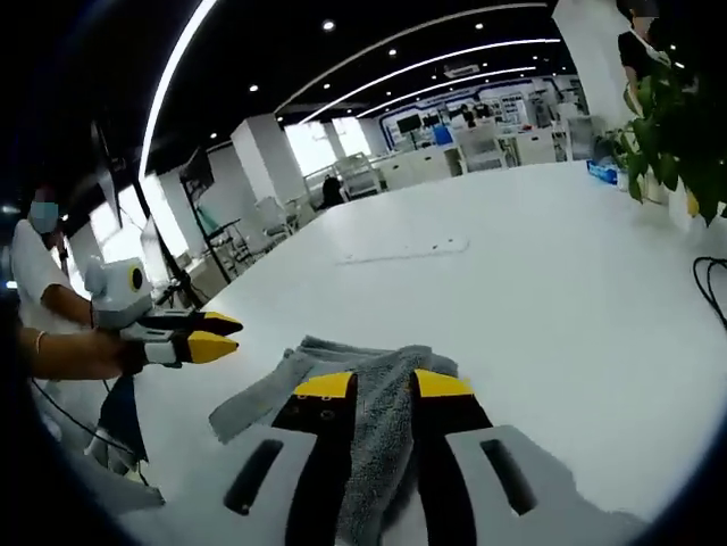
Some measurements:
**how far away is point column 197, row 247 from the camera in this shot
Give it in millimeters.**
3759 mm

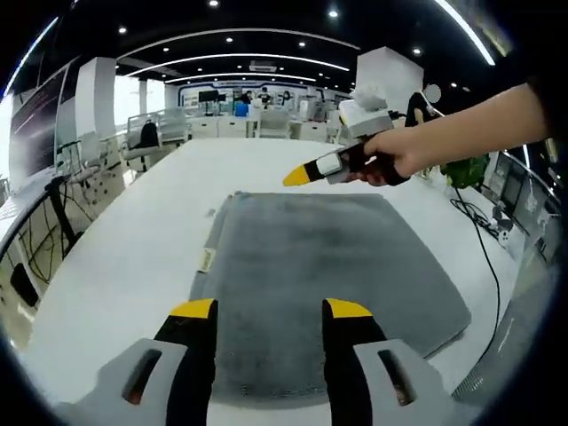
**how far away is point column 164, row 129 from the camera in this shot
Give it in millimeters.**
2162 mm

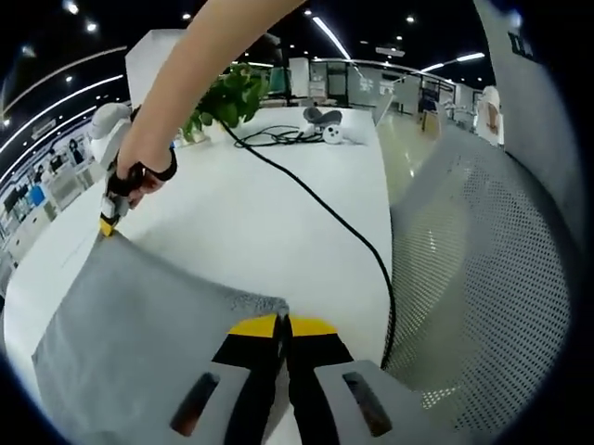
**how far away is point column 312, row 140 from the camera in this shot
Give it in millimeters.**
568 mm

